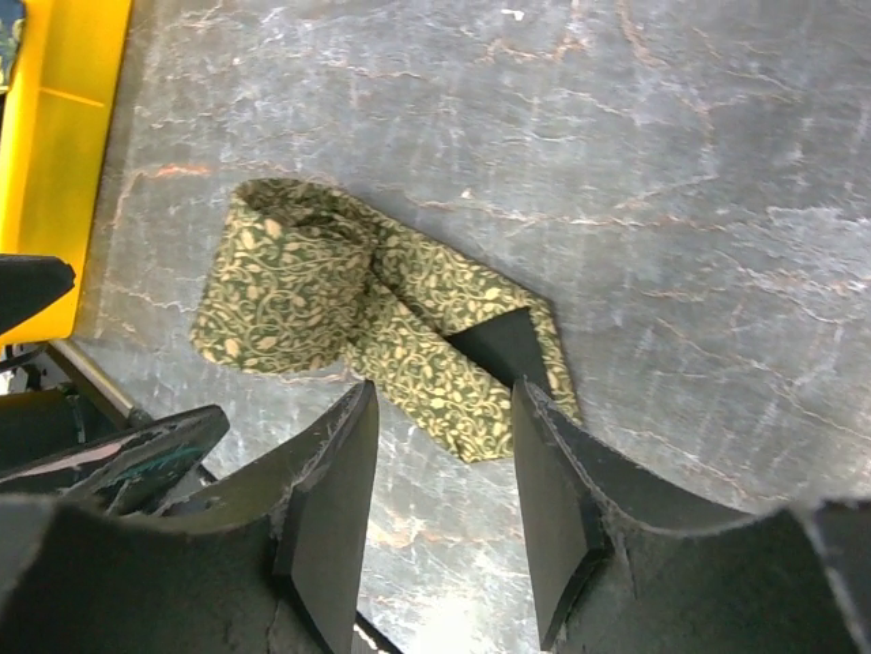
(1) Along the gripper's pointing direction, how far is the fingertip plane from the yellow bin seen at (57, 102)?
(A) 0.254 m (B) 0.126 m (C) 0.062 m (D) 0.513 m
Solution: A
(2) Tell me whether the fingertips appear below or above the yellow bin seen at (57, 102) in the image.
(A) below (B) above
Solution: A
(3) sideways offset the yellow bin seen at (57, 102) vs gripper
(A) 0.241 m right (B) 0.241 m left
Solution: B
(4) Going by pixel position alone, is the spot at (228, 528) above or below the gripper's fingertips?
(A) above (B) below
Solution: B
